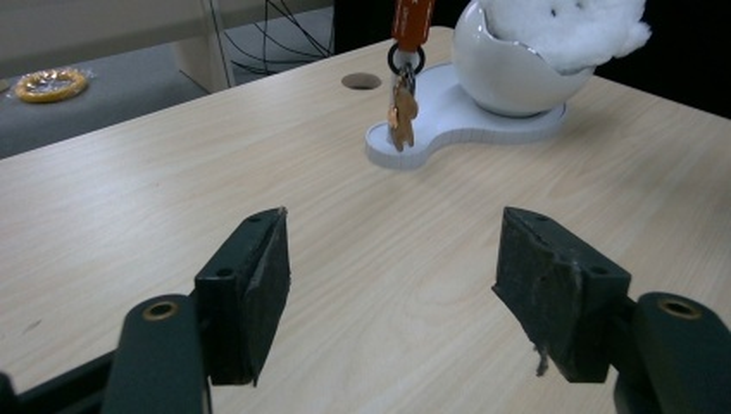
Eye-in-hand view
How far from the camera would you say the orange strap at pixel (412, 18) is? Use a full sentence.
Measured from the camera, the orange strap at pixel (412, 18) is 25.9 cm away.
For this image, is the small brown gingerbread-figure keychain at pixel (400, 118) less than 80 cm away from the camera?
yes
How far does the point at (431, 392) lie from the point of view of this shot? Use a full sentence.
The point at (431, 392) appears at a camera distance of 19.3 cm.
